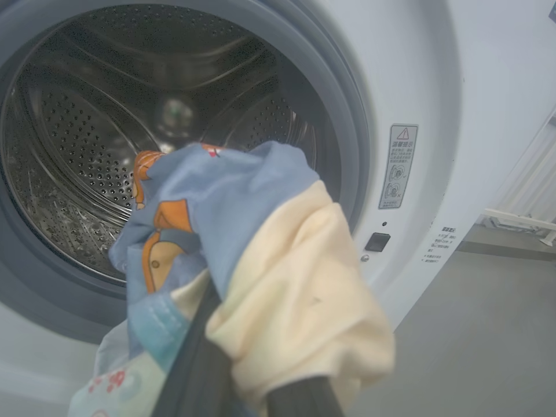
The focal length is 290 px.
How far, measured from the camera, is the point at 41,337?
238 millimetres

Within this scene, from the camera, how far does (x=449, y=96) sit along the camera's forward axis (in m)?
0.224

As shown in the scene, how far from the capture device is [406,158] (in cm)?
26.0

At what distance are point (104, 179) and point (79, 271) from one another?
0.284 metres

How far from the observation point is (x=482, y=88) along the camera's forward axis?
220 millimetres

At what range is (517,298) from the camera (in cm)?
123.8

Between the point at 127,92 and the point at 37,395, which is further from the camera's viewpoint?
the point at 127,92

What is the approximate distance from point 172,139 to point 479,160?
458 mm

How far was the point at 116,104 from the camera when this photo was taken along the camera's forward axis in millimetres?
451

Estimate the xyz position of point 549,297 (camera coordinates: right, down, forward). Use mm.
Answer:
(1238, 407, 1334)

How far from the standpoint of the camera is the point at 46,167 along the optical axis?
454 mm

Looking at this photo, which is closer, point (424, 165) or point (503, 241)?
point (424, 165)

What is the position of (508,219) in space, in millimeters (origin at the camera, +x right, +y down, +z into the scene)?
(1305, 64, 1666)

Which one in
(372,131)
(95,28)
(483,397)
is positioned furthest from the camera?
(483,397)

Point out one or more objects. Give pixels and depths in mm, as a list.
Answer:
- drum (75, 157): 483 mm
- clothes (289, 278): 68 mm

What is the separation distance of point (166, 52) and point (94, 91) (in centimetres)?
14.1

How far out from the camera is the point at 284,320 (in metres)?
0.063

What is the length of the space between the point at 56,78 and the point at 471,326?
4.329ft
